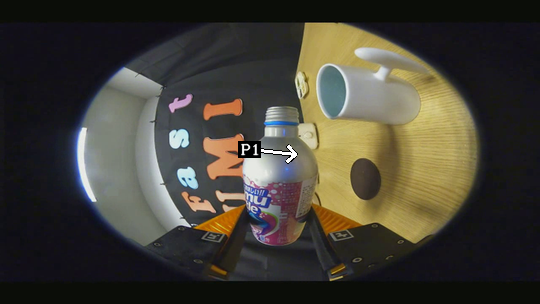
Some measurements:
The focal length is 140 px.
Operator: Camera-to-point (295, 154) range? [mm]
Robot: 100mm
